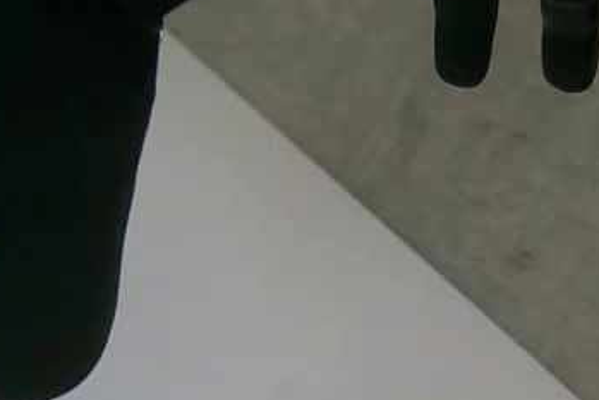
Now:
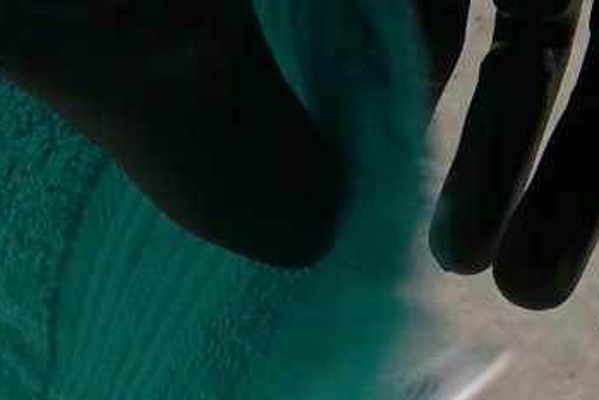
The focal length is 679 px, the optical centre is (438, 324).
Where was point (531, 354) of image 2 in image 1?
out of view
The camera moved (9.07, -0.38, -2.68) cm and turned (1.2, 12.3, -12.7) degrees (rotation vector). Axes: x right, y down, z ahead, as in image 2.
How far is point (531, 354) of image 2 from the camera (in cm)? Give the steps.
In image 1: out of view, so can't triangulate
Depth: about 69.6 cm
